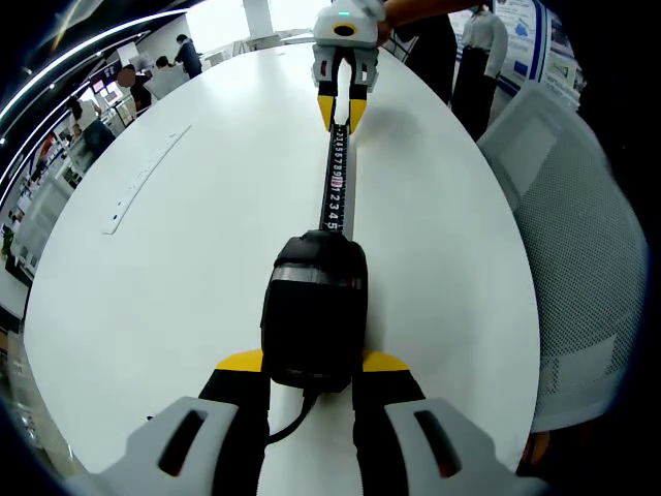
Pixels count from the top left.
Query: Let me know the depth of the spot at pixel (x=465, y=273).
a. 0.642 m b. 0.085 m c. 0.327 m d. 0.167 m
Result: d.
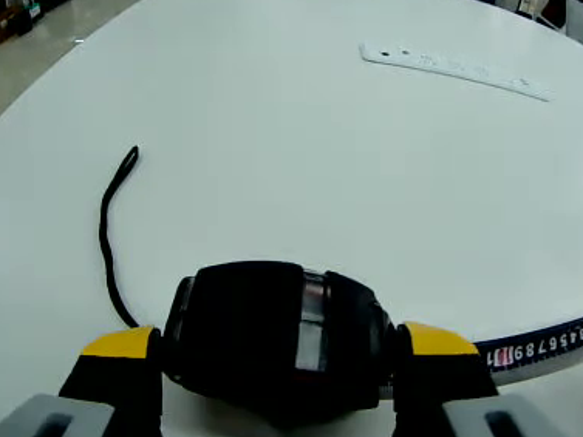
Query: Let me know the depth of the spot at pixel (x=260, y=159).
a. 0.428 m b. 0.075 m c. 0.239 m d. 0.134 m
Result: c.
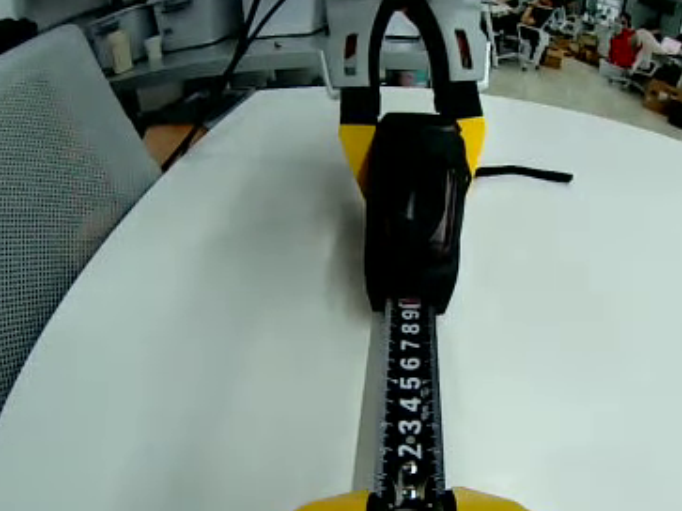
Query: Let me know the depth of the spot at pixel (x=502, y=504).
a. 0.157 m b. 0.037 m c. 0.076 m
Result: c.
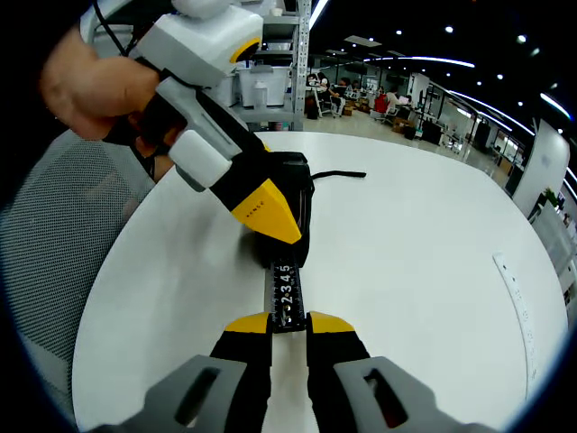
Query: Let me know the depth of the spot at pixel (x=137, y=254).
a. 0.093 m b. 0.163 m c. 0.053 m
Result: b.
